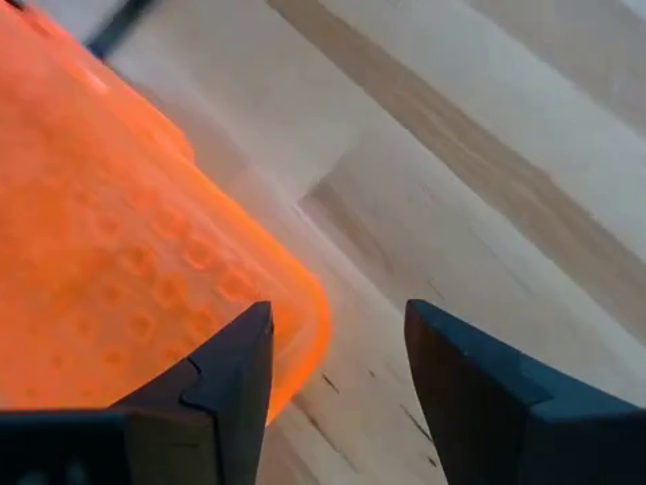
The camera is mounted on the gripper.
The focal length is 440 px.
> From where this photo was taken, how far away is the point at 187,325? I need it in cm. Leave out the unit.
14.9
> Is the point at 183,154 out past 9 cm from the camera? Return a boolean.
true
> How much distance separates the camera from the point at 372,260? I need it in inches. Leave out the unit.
5.7
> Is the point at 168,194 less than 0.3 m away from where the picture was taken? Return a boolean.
true
